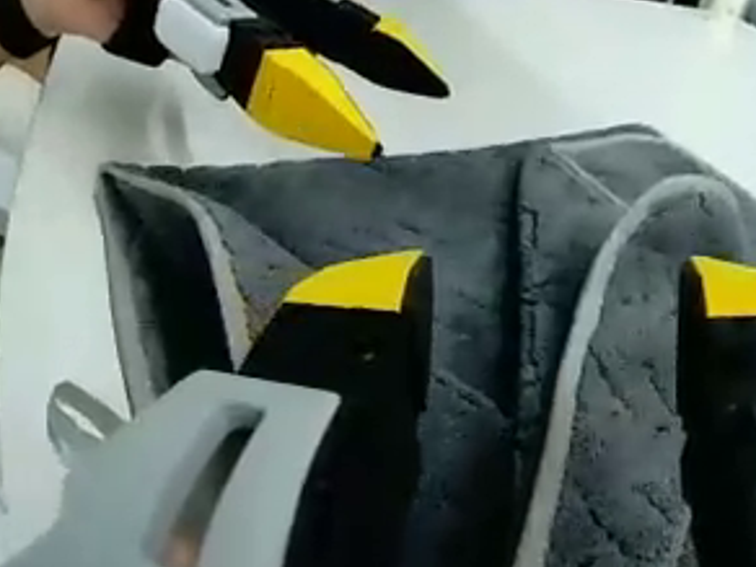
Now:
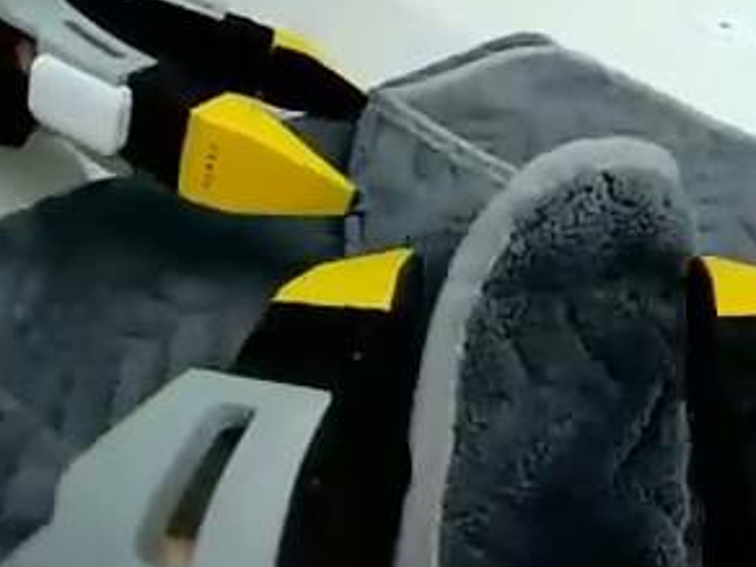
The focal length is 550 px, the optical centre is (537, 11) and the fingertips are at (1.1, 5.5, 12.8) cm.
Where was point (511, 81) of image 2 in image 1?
[629, 155]
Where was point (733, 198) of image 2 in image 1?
out of view
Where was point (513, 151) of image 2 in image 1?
[625, 197]
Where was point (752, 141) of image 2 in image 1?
out of view
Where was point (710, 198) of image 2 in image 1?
out of view
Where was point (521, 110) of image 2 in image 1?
[633, 176]
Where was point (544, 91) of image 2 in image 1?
[655, 168]
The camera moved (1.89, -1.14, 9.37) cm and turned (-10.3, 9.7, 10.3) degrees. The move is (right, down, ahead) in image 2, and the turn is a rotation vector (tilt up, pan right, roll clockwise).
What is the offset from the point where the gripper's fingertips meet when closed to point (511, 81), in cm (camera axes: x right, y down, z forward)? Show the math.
Match in image 1: (629, 155)
Lens distortion: too large to triangulate
Estimated depth ≈ 26.5 cm
Right of the camera = (x − centre x) × depth / focal length = (511 − 537) × 26.5 / 550 = -1.3 cm
Down from the camera = (y − centre y) × depth / focal length = (81 − 11) × 26.5 / 550 = 3.4 cm
From the fingertips = (right, down, depth) − fingertips = (-1.3, 3.4, 26.5) − (1.1, 5.5, 12.8) = (-2.4, -2.1, 13.7) cm
If I closed now, would that point be between the fingertips? no
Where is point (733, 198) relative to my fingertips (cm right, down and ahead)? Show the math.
Match in image 1: out of view, so can't triangulate
Estimated depth ≈ 21.0 cm
Right of the camera ≈ 8.2 cm
Down from the camera ≈ 7.8 cm
From the fingertips = (right, down, depth) − fingertips = (8.2, 7.8, 21.0) − (1.1, 5.5, 12.8) = (7.1, 2.3, 8.2) cm
If I closed now, would that point be between the fingertips? no
